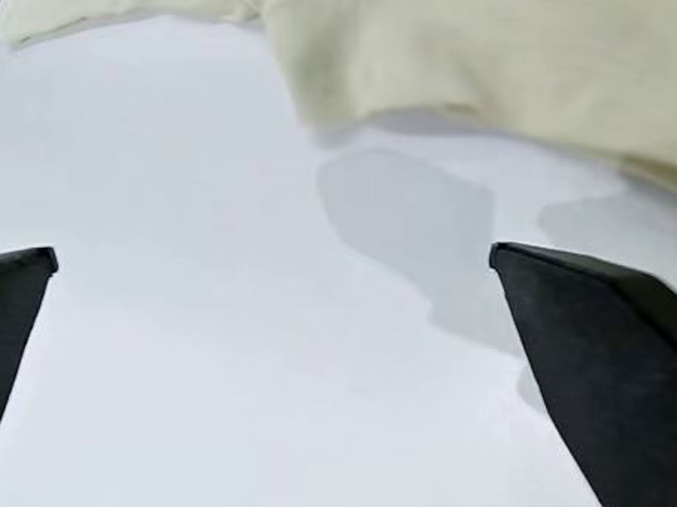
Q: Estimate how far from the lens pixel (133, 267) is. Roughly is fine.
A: 23 centimeters
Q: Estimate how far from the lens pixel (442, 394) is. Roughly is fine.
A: 15 centimeters
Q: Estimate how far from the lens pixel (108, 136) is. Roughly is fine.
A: 24 centimeters
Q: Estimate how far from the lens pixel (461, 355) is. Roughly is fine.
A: 15 centimeters
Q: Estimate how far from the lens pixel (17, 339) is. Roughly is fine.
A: 8 centimeters
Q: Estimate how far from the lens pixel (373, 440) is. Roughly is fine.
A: 16 centimeters
